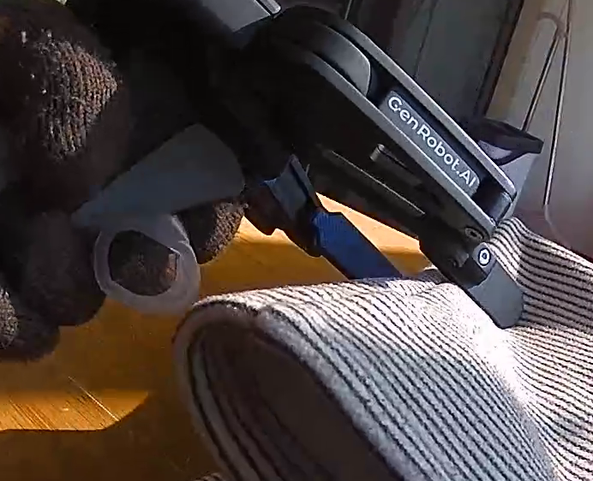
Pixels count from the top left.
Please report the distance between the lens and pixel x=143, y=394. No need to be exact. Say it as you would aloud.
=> nine inches
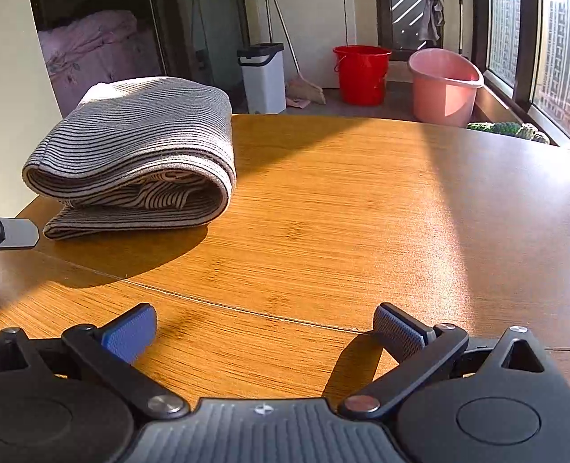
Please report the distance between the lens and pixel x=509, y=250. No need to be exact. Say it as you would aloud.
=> seven inches
